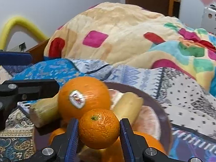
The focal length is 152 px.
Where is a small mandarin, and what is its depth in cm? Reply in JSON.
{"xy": [99, 128], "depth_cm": 10.6}
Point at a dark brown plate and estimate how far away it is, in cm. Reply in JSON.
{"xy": [161, 117], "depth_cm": 20.5}
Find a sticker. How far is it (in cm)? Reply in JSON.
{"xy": [76, 99], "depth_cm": 15.7}
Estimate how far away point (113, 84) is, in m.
0.276
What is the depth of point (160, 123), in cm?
19.8
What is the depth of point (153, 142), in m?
0.125
